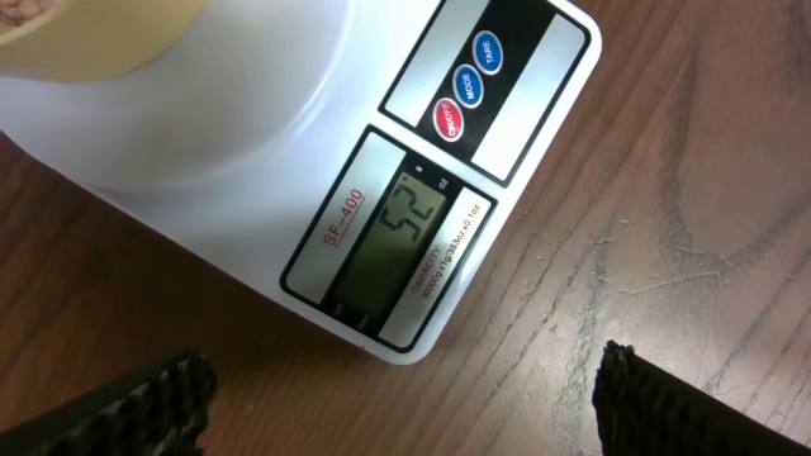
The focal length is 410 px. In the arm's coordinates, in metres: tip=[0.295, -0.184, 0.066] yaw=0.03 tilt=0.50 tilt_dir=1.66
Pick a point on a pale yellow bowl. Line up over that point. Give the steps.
Pale yellow bowl: pixel (94, 38)
Where the gripper would land: (410, 325)
Gap right in the picture ~ -0.081 m
Gap up in the picture ~ 0.083 m
Picture right, in the arm's axes = (cos(yaw), sin(yaw)) = (cos(0.03), sin(0.03)) = (1.000, 0.030)
Picture up, in the arm's axes = (-sin(yaw), cos(yaw)) = (-0.030, 1.000)
Move = gap right * picture right + gap up * picture up = -0.081 * (1.000, 0.030) + 0.083 * (-0.030, 1.000) = (-0.083, 0.081) m
Goal = tip + move = (0.295, -0.184) + (-0.083, 0.081) = (0.212, -0.103) m
Length of the move = sqrt((-0.083)**2 + 0.081**2) = 0.116 m
Lined up already (within 0.02 m)? 0.116 >= 0.02, so no
